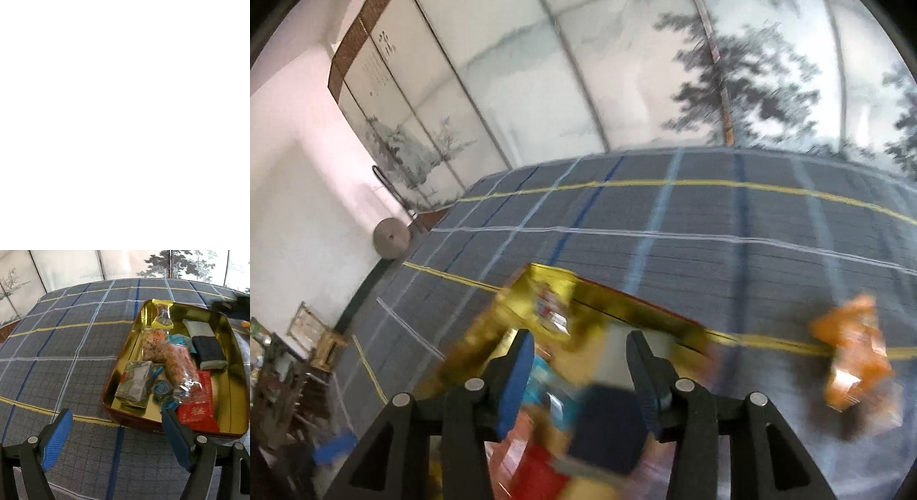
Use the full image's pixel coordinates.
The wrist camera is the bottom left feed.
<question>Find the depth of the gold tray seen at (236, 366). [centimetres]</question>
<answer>Approximately 17 cm.</answer>
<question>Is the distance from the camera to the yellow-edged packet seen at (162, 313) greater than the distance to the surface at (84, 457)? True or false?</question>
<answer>True</answer>
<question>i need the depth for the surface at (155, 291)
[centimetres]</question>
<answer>Close to 39 cm.</answer>
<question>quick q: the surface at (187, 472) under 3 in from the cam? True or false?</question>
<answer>False</answer>
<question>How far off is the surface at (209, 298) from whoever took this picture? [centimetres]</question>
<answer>Roughly 36 cm.</answer>
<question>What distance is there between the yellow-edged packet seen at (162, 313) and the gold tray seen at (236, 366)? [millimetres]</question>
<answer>Roughly 163 mm.</answer>
